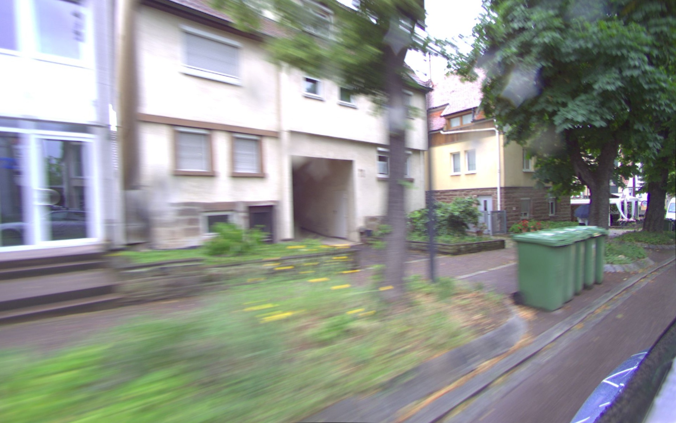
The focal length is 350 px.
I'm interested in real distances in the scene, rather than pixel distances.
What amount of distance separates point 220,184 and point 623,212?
32.6 meters

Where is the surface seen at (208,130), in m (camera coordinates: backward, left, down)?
(-9.56, 3.42, -2.03)

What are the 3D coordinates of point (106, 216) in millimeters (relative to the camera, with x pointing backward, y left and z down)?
(-7690, 4998, 194)

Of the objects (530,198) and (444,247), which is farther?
(530,198)

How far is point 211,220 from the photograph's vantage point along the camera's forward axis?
9.72 metres

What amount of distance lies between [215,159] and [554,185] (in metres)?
11.1

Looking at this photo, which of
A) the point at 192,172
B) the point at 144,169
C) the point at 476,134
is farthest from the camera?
the point at 476,134

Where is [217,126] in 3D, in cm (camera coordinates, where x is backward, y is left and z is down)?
(-966, 320, -215)

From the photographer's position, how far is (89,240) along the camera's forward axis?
25.0 feet

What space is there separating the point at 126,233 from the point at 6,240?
2814 millimetres

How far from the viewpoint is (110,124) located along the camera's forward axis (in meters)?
7.65

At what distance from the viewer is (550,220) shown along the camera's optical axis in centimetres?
1949

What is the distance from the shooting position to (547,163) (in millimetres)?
10901

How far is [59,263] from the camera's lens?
632 centimetres

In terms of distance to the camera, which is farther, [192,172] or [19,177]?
[19,177]

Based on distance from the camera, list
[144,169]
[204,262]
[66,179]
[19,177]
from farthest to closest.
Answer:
[19,177]
[66,179]
[144,169]
[204,262]

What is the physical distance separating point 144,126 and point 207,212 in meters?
2.58

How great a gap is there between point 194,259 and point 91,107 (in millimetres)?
4563

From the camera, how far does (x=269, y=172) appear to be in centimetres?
1086

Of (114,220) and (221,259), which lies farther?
(114,220)

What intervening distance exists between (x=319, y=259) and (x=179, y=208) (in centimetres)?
410

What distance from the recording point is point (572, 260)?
5425mm

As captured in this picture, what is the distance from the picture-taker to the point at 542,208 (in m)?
20.9
